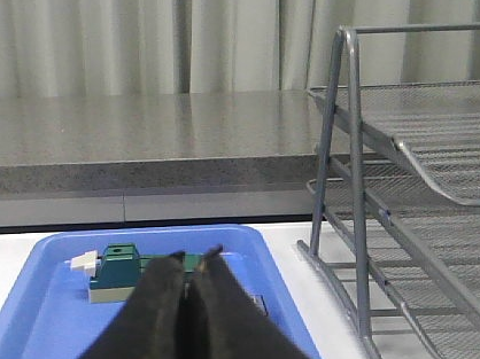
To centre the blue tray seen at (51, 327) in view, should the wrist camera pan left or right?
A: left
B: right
A
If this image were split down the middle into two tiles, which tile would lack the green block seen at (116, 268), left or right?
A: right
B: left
A
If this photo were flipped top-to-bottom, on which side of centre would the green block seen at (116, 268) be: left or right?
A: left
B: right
A
